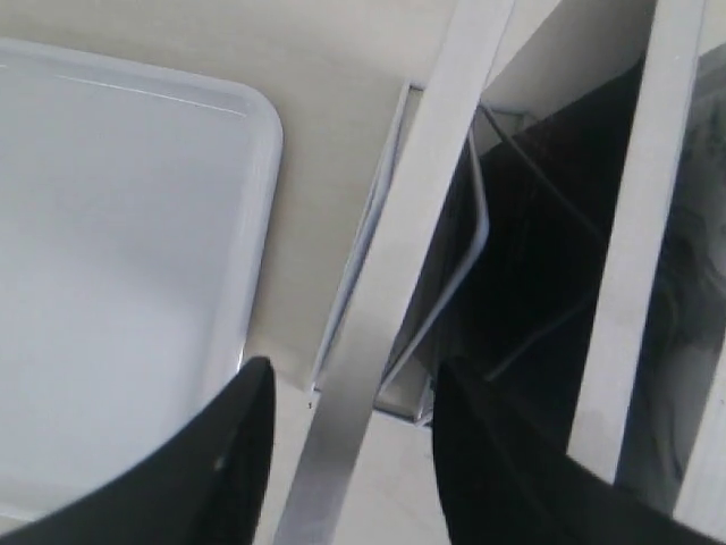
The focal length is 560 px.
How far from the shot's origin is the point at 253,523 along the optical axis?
10.0 centimetres

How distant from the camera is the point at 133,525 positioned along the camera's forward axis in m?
0.06

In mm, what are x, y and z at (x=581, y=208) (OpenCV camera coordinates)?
(56, -10, 144)

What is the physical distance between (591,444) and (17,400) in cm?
31.6

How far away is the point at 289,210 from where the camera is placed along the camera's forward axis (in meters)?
0.33

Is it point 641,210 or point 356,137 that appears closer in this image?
point 641,210

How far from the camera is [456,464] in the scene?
0.10 meters

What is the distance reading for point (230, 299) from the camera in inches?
12.63

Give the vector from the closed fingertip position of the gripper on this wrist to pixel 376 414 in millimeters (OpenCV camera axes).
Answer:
(9, 64, 203)

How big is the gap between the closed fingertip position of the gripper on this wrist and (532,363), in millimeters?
56

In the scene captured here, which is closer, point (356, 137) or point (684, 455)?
point (684, 455)

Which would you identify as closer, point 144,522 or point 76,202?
point 144,522

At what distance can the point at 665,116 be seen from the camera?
121 mm

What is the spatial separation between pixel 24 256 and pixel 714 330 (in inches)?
13.12

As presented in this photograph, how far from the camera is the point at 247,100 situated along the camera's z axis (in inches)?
12.72

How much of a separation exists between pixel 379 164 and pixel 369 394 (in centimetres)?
22.8

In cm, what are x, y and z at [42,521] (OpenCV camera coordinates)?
(-3.5, 3.0, 6.2)

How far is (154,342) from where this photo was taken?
320 mm

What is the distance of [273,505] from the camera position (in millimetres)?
321

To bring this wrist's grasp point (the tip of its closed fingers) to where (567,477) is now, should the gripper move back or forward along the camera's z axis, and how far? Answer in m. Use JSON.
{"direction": "back", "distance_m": 0.045}

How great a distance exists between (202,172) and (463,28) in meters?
0.23

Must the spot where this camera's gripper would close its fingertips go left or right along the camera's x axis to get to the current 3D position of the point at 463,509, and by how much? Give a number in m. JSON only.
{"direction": "right", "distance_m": 0.018}

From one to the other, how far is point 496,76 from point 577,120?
6.75 inches

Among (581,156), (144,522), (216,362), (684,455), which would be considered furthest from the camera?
(216,362)

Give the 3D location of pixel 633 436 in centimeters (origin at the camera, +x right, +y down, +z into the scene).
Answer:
(6.5, 4.4, 13.4)

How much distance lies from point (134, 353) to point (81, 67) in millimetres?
166

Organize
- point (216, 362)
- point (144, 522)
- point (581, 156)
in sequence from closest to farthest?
point (144, 522) < point (581, 156) < point (216, 362)
